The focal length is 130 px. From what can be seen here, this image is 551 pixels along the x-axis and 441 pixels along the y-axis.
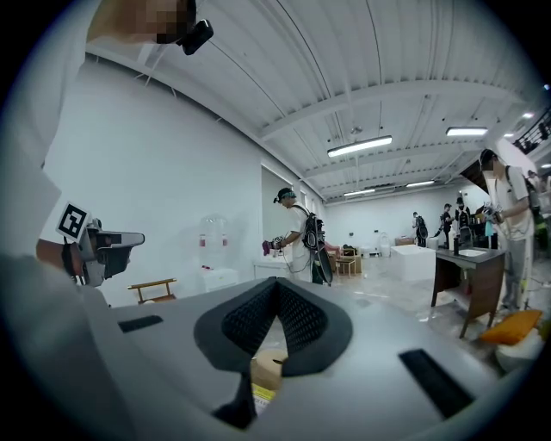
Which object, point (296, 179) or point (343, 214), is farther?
point (343, 214)

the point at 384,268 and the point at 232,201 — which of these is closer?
the point at 232,201

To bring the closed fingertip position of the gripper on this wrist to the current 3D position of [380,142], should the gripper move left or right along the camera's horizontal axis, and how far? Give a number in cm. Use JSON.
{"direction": "right", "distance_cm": 182.6}

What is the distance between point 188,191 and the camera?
116.7 cm

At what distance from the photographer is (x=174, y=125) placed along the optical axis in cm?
103.7

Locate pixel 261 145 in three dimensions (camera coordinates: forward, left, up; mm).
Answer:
(2224, 301, 1267)

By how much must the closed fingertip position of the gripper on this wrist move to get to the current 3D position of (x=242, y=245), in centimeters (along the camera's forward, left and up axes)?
(157.2, 46.4, -35.2)

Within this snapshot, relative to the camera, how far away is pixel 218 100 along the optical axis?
1.341 meters

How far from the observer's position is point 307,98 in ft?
4.790

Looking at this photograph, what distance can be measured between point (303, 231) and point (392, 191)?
5120mm

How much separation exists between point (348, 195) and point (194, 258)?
543.3 cm

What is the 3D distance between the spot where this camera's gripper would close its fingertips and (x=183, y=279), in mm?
1355

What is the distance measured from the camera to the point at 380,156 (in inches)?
102.03

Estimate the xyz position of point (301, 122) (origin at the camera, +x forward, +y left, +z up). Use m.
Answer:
(1.720, -0.367, 1.399)

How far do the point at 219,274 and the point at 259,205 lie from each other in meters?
1.337

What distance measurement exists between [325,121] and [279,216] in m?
2.107

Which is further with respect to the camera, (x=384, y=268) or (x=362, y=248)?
(x=362, y=248)

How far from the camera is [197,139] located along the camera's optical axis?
1.289 m

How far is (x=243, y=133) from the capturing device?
201.1cm

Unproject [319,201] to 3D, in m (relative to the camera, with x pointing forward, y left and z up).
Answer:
(5.180, -1.734, 0.524)

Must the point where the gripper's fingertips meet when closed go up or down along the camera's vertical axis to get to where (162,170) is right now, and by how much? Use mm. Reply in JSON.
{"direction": "up", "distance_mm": 475}

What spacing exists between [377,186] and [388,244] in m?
2.380

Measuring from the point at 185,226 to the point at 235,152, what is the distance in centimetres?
129.1

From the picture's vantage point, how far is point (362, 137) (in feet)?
7.091

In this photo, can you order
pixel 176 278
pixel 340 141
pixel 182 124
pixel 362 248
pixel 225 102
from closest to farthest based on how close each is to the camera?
pixel 176 278 → pixel 182 124 → pixel 225 102 → pixel 340 141 → pixel 362 248

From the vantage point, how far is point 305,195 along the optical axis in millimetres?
4429

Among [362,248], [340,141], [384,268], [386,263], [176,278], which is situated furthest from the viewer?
[362,248]
